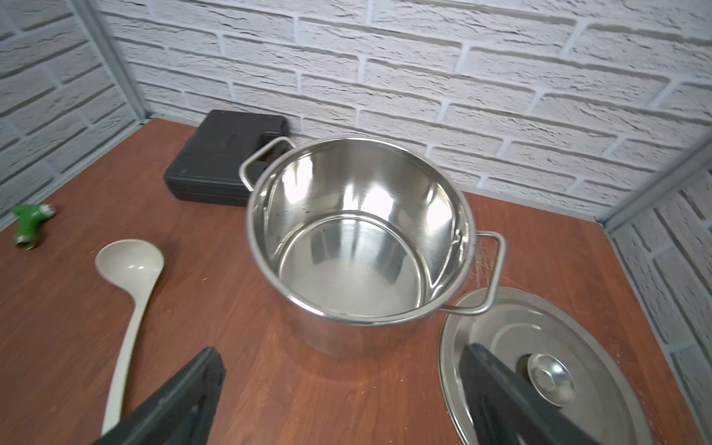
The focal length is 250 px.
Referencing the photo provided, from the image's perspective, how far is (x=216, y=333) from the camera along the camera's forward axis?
360mm

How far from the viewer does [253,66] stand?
1.711 ft

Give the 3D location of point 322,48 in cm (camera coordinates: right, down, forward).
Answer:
(-4.7, -30.4, 47.3)

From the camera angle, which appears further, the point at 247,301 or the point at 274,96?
the point at 274,96

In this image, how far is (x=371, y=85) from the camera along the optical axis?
1.662 feet

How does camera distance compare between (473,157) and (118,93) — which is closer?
(473,157)

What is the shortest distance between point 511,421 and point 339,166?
38.1 cm

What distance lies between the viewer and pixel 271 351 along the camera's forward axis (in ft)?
1.16

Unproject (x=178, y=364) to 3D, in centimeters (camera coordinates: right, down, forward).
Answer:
(-22.7, 18.1, 33.5)

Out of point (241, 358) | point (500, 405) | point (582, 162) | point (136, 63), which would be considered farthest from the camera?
point (136, 63)

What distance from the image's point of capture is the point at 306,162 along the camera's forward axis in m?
0.39

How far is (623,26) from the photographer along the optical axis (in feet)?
1.22

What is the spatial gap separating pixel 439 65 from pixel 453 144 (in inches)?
6.29

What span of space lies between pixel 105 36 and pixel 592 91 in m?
0.98

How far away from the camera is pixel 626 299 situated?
0.44 meters

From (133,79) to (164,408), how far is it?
832 millimetres

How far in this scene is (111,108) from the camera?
611mm
